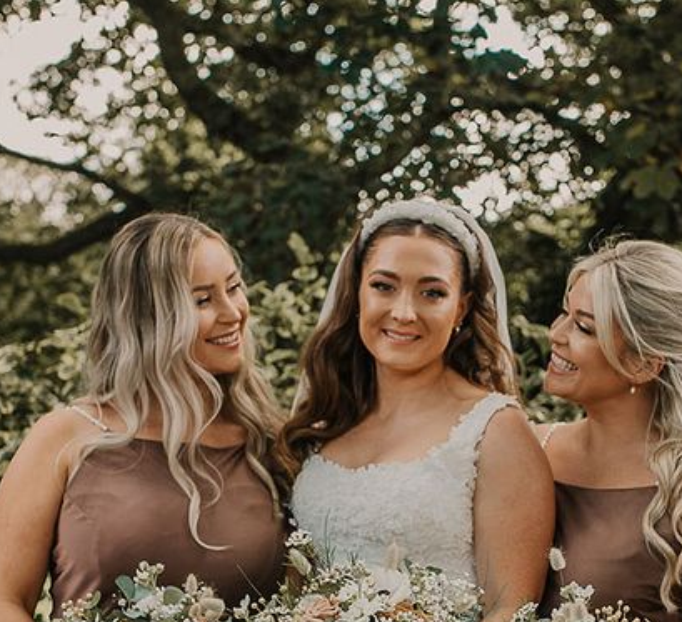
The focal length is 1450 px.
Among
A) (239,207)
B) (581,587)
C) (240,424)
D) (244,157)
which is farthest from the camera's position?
(244,157)

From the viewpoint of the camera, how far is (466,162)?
649 cm

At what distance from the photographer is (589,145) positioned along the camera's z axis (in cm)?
677

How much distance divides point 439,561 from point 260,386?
78 centimetres

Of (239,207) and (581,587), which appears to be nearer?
(581,587)

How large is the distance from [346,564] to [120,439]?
2.21 feet

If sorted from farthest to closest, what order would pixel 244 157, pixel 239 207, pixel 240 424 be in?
pixel 244 157
pixel 239 207
pixel 240 424

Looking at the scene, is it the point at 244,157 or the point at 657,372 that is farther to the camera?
the point at 244,157

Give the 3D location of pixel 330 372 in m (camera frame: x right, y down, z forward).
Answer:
(-0.03, 0.17, 3.91)

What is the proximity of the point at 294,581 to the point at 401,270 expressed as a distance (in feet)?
2.89

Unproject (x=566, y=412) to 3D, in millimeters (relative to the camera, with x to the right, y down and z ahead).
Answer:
(863, 390, 5529)

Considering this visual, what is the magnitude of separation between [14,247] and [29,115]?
0.88 m

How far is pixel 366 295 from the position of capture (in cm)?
375

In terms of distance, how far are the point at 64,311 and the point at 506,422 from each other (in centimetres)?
546

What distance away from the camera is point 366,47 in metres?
6.49

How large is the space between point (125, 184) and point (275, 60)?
85.9 inches

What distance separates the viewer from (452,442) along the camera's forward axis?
356 cm

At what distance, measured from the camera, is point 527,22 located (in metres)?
7.72

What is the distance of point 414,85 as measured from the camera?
6.40m

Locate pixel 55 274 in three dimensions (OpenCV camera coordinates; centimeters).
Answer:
(-191, -24, 974)

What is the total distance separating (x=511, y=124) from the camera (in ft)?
22.1

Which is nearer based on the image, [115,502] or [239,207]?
[115,502]

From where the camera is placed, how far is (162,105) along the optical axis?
29.2 ft
